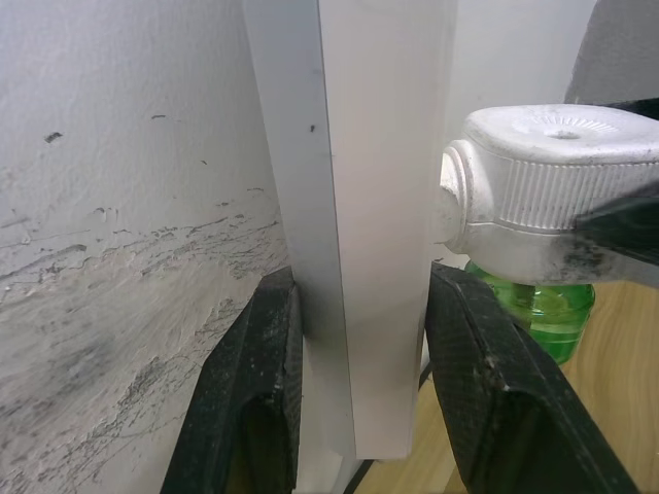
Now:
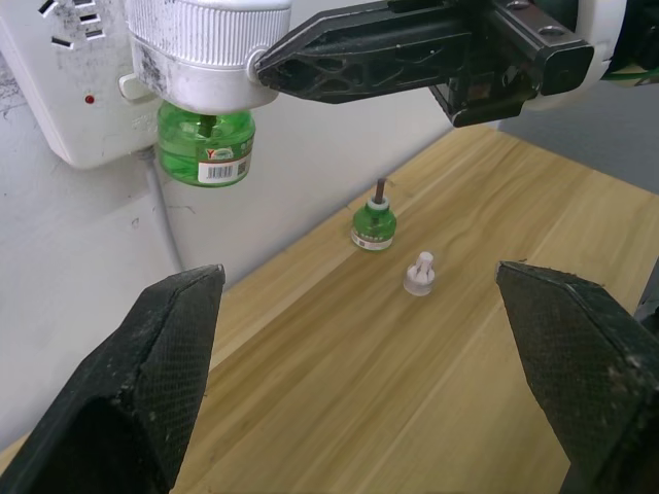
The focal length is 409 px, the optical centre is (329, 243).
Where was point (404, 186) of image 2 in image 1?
hidden
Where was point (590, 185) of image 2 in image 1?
out of view
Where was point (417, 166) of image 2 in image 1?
hidden
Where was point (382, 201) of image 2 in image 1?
hidden
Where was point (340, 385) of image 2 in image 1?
out of view
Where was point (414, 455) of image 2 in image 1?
out of view
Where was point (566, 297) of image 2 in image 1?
on the gripper
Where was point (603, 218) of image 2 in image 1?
out of view
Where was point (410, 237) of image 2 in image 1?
hidden
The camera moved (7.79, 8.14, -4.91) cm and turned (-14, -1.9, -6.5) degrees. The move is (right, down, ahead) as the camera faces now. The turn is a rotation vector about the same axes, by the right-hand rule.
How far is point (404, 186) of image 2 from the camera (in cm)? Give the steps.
Same point in image 1: hidden, so can't triangulate
Estimated depth ≈ 48.4 cm
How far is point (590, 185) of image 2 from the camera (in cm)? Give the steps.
Same point in image 1: out of view, so can't triangulate
Estimated depth ≈ 50.7 cm
